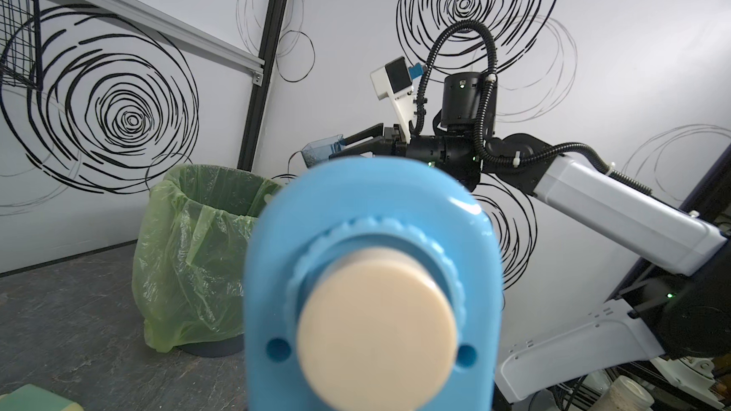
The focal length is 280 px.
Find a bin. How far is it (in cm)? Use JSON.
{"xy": [190, 263], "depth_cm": 33.3}
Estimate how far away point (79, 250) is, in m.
0.559
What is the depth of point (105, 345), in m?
0.412
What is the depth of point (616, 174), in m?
0.343
